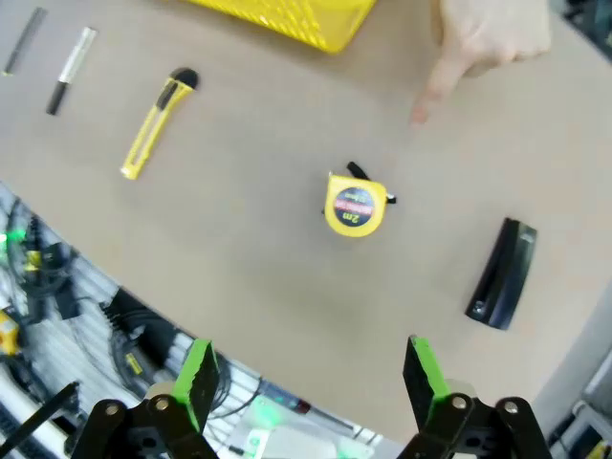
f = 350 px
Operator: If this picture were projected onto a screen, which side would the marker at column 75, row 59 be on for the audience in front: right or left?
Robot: Left.
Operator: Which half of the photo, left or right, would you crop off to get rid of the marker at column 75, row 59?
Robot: Left.
